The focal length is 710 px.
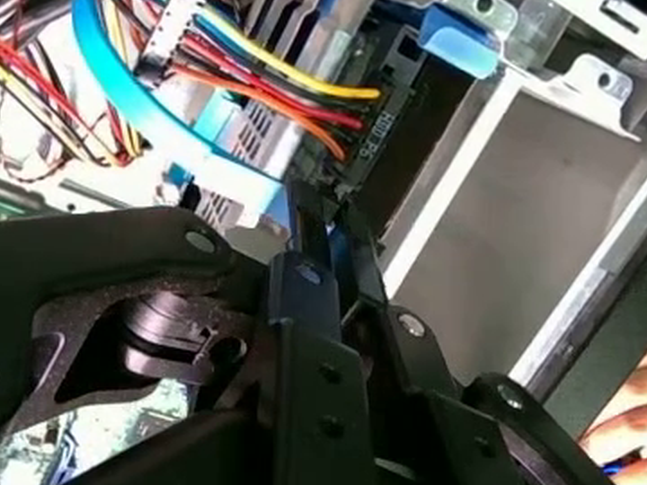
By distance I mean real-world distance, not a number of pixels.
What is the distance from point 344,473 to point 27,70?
17.8cm

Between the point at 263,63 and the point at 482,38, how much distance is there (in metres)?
0.049

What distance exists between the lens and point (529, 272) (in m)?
0.229

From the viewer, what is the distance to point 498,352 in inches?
8.95

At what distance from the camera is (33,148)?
0.284m

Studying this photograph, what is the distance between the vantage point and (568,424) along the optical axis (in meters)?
0.189

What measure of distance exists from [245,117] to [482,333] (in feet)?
0.345

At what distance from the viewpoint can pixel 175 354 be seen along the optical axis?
0.109m

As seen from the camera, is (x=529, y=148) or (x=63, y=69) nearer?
(x=529, y=148)

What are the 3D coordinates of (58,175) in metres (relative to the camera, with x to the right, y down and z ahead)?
(-0.108, -0.028, 0.284)

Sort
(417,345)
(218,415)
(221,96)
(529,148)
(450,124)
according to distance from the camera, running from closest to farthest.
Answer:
(218,415)
(417,345)
(450,124)
(221,96)
(529,148)

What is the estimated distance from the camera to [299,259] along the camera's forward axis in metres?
0.128

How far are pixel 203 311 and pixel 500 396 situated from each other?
0.053 m

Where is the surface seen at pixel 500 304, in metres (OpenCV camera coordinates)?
(0.058, 0.020, 0.237)

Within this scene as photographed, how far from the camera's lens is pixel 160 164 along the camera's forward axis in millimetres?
300

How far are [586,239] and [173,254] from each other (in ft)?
0.466

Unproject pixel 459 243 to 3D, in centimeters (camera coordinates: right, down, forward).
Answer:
(5.1, 0.1, 27.3)

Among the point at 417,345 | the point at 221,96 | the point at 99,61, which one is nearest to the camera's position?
the point at 417,345

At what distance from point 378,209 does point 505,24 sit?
4.9cm

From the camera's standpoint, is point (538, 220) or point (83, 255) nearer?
point (83, 255)

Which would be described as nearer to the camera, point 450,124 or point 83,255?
point 83,255

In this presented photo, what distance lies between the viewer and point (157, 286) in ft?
0.334

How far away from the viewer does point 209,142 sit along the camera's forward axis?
151 millimetres
